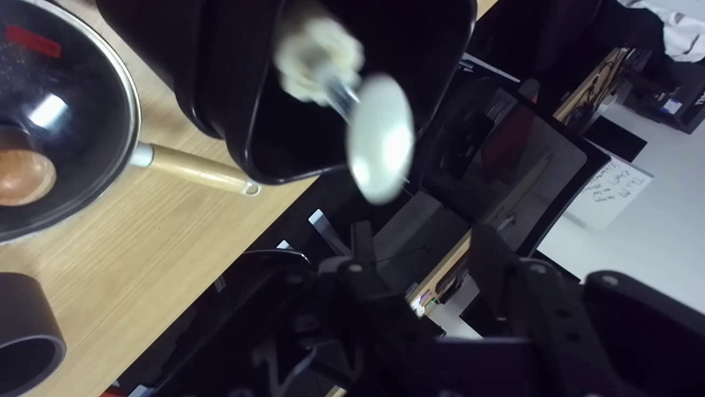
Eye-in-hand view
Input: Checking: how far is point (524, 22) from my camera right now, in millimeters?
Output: 2412 mm.
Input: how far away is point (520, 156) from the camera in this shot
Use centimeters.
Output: 147.3 cm.
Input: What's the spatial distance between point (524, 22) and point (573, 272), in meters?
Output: 1.617 m.
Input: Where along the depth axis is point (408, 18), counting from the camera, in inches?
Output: 11.8 in.
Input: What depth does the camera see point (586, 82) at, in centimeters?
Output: 253.4 cm.
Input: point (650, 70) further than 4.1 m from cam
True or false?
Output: False.
